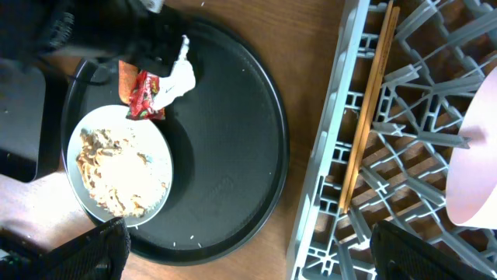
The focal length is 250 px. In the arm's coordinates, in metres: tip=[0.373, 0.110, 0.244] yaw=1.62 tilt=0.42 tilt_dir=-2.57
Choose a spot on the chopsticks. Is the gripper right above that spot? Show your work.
Chopsticks: at (365, 117)
Spot straight below the gripper: (287, 154)
Gap right in the image ≈ 0.091 m
Gap up in the image ≈ 0.049 m
Image right, in the arm's axes = (cos(yaw), sin(yaw)) = (cos(1.62), sin(1.62)) = (-0.049, 0.999)
Image up, in the arm's axes = (-sin(yaw), cos(yaw)) = (-0.999, -0.049)
Move = gap right · image right + gap up · image up = 0.091 · (-0.049, 0.999) + 0.049 · (-0.999, -0.049) = (-0.053, 0.089) m
New position = tip + move = (0.373, 0.110) + (-0.053, 0.089) = (0.320, 0.199) m
Length of the move = √((-0.053)² + 0.089²) = 0.104 m
Lined up (within 0.02 m)? 0.104 ≥ 0.02, so no
